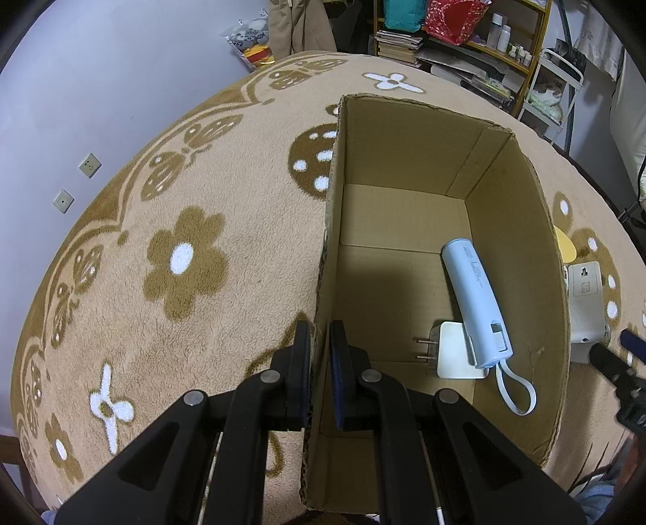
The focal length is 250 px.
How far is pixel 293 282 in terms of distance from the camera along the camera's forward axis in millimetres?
215

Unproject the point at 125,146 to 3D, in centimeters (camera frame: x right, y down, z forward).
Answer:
(-87.0, -52.7, 77.0)

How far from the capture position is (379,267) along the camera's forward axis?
0.700ft

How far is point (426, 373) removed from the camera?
17.6 cm

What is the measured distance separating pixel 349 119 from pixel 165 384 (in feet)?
0.92

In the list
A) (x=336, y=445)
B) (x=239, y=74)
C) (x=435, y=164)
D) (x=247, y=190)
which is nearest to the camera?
(x=336, y=445)

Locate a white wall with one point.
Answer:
[101, 101]

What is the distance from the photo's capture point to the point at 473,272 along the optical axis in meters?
0.17

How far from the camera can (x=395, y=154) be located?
194 millimetres

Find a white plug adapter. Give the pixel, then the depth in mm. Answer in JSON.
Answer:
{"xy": [452, 349], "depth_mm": 162}

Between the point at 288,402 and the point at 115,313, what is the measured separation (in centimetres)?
27.3

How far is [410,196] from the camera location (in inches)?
9.31

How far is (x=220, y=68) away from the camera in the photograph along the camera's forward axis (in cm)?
85.9

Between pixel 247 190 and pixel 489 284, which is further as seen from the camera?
pixel 247 190

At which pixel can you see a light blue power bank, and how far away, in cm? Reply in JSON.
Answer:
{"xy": [475, 299], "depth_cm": 16.0}

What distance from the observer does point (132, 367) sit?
19.1 centimetres

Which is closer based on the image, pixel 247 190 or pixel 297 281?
pixel 297 281

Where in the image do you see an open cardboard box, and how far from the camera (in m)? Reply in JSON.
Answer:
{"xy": [513, 226], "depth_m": 0.149}

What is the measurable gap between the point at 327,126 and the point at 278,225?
0.15m

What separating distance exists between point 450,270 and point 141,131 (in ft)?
4.09

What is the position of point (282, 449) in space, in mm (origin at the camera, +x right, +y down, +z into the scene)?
(-31, 156, 166)
